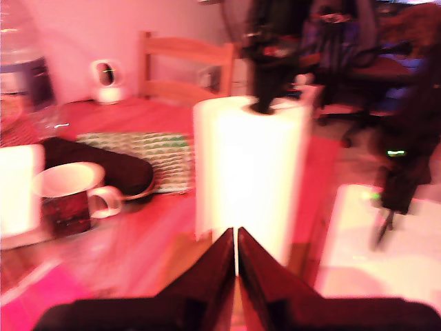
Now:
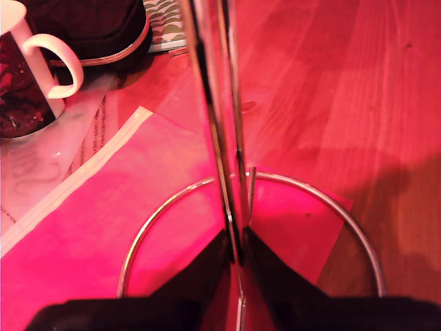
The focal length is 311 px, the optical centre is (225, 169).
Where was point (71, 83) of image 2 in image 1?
[104, 208]
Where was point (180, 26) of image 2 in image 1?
[171, 180]
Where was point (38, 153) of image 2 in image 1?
[80, 247]
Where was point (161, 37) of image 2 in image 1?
[160, 185]
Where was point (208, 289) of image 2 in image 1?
on the gripper
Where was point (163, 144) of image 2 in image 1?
[148, 252]
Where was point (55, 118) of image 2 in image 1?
[90, 228]
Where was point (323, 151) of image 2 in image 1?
hidden
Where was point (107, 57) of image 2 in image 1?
[128, 197]
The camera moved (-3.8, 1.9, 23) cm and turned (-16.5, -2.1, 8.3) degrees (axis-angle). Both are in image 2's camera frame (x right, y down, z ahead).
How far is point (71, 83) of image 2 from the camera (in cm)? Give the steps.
Match in image 1: (104, 208)
Lens distortion: small
Without the rotation = (104, 208) rotated by (16.5, 2.1, -8.3) degrees = (118, 134)
Shift in y = 134 − 83 = 51 px
Pixels from centre = 134 − 169 = -35 px
Depth = (focal length × move down − pixels from centre × move ahead) ÷ shift = (311 × 1.9 − (-35) × 23) ÷ 51 = (590.9 − (-805)) ÷ 51 = 1395.9 ÷ 51 = 27.4 cm
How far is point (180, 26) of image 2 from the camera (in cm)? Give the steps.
Match in image 1: (171, 180)
Lens distortion: small
Without the rotation = (171, 180) rotated by (16.5, 2.1, -8.3) degrees = (177, 96)
Shift in y = 96 − 26 = 70 px
Pixels from centre = 96 − 169 = -73 px
Depth = (focal length × move down − pixels from centre × move ahead) ÷ shift = (311 × 1.9 − (-73) × 23) ÷ 70 = (590.9 − (-1679)) ÷ 70 = 2269.9 ÷ 70 = 32.4 cm
